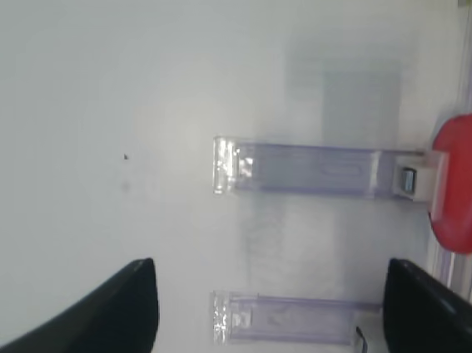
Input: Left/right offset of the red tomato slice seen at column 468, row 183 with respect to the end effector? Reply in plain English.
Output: To be in line with the red tomato slice seen at column 468, row 183, the fingertips should slide 11.1 cm right.
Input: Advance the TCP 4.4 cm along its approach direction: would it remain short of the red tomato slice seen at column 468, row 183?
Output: yes
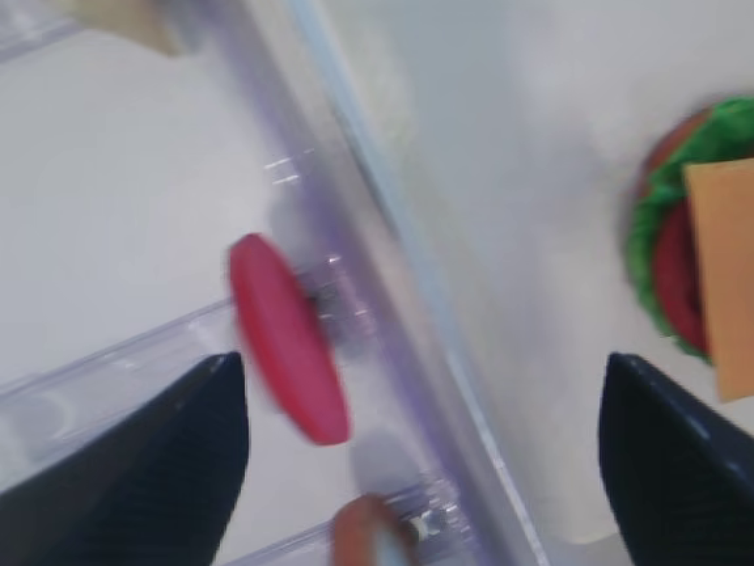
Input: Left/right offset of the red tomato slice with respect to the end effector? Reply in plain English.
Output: To be in line with the red tomato slice, the fingertips should slide 4.4 cm left.
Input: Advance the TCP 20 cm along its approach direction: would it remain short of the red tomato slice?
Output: no
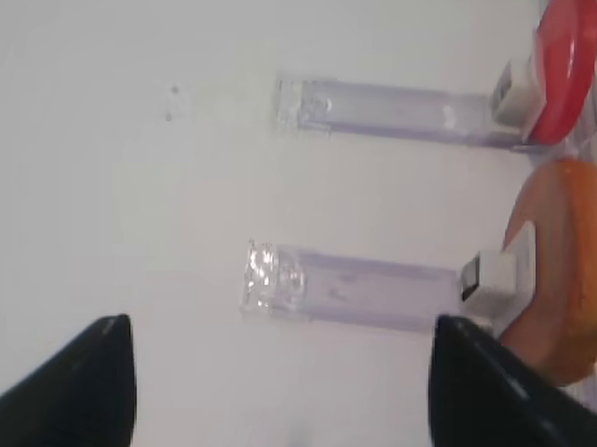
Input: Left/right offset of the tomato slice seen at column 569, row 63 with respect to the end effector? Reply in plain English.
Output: To be in line with the tomato slice seen at column 569, row 63, the fingertips should slide 14.1 cm right.
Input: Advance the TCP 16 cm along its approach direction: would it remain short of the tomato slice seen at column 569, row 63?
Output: yes
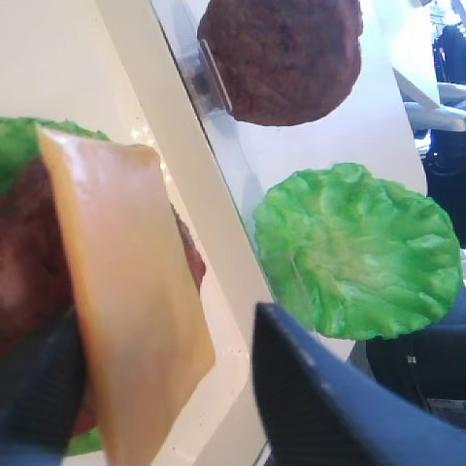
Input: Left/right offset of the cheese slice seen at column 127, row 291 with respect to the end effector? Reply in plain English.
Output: To be in line with the cheese slice seen at column 127, row 291, the fingertips should slide 1.1 cm left.
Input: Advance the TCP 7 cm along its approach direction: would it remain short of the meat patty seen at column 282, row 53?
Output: yes
